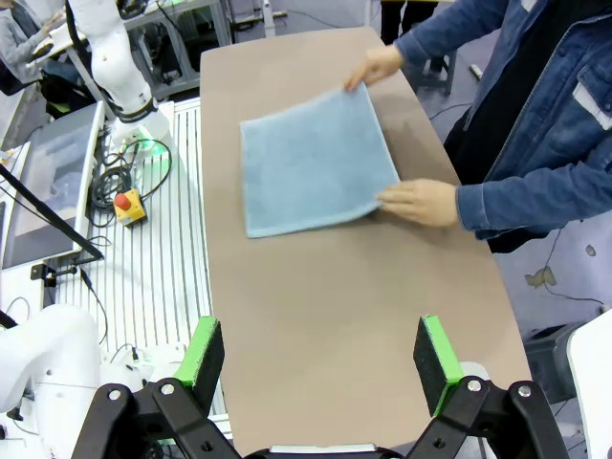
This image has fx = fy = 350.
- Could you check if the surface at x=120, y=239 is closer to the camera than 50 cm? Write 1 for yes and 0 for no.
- 0
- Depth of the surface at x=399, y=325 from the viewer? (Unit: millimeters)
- approximately 634 mm
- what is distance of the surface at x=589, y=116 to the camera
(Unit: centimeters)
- approximately 40 cm
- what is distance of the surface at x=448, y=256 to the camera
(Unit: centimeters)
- approximately 69 cm
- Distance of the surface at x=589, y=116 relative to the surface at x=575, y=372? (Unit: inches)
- approximately 21 in
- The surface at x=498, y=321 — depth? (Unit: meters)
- approximately 0.63 m
